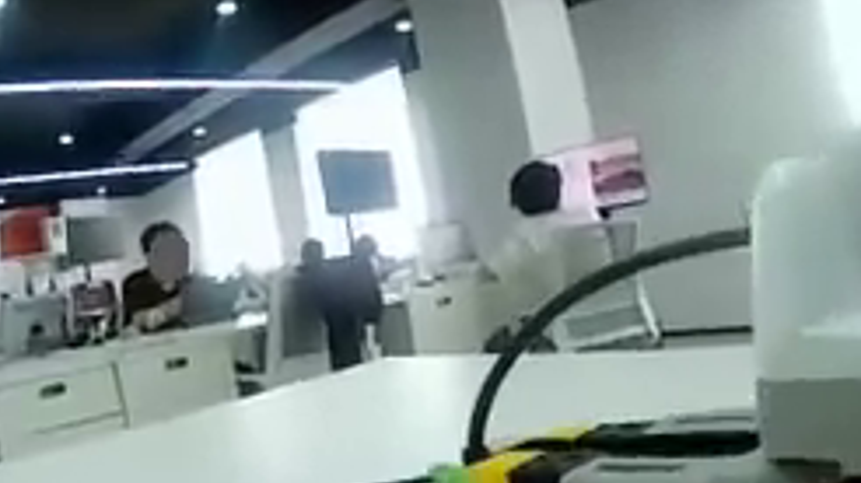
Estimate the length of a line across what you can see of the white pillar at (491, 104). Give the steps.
Real size ≈ 105.4 cm
Edge pixels: (420, 118), (582, 87)
Size in the image = √((582 − 420)² + (118 − 87)²) = 165 px
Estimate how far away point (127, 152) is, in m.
6.144
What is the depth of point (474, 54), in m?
4.289
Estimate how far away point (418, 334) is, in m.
2.854
